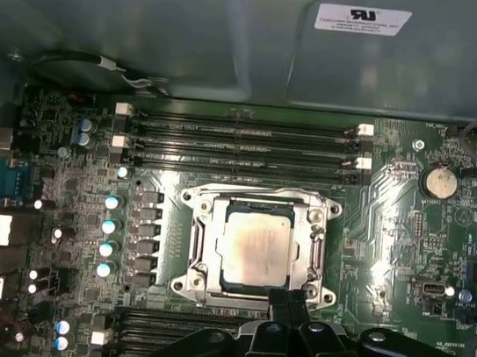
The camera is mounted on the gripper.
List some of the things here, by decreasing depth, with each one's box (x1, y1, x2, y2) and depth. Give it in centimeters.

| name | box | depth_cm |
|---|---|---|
| black RAM slot | [134, 128, 357, 154] | 22.4 |
| black RAM slot | [136, 138, 363, 161] | 22.3 |
| black RAM slot | [144, 145, 343, 170] | 22.3 |
| black RAM slot | [134, 158, 370, 185] | 22.0 |
| silver CPU processor | [170, 183, 343, 310] | 21.2 |
| black cable | [18, 50, 170, 97] | 20.5 |

